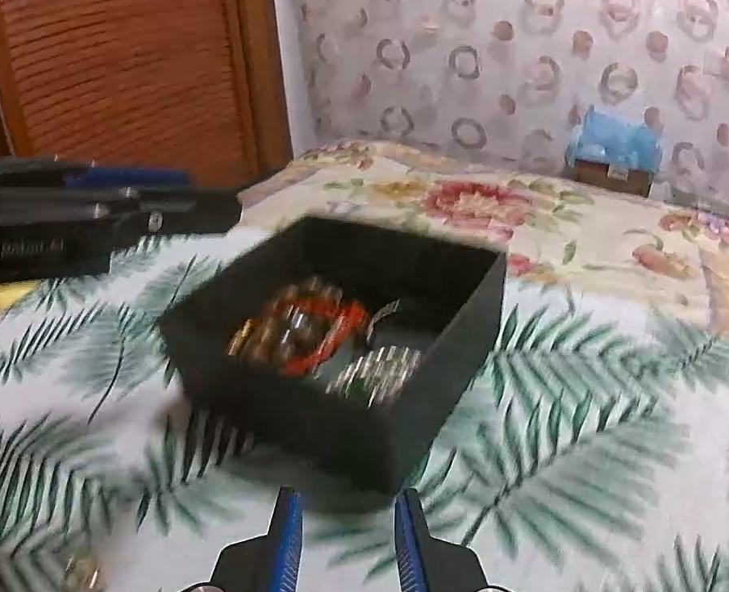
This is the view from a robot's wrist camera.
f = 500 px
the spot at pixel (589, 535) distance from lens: 16.6 cm
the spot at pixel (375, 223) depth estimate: 28.4 cm
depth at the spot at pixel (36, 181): 17.0 cm
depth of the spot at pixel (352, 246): 29.5 cm
